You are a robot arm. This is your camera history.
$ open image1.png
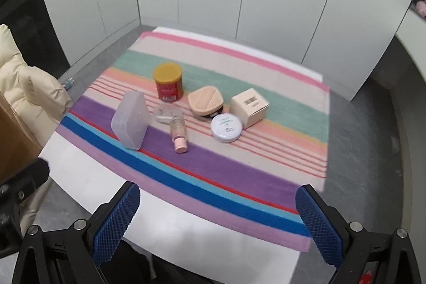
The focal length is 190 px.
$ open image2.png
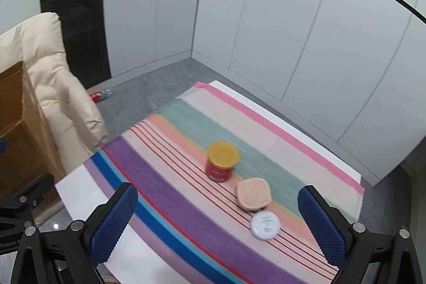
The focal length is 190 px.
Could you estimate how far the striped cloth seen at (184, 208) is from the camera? Roughly 12.6in.
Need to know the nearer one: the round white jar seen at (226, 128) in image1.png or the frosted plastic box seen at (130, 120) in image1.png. The frosted plastic box.
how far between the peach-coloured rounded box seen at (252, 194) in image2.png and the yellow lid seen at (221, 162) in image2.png Roughly 3.2in.
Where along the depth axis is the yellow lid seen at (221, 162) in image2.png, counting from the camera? Roughly 12.9in.
